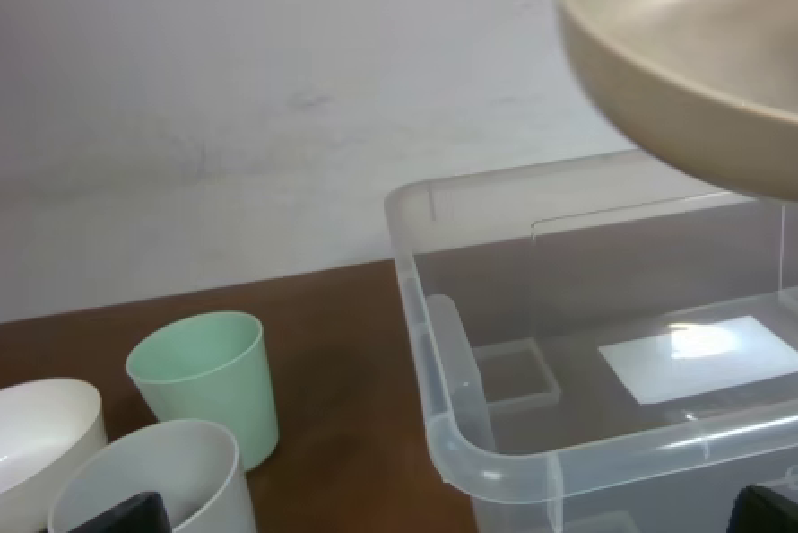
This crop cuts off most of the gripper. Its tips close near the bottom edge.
Distance, please: fingertips to the container at [689, 341]. (Unit: millimeters) Format: JSON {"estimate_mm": 371}
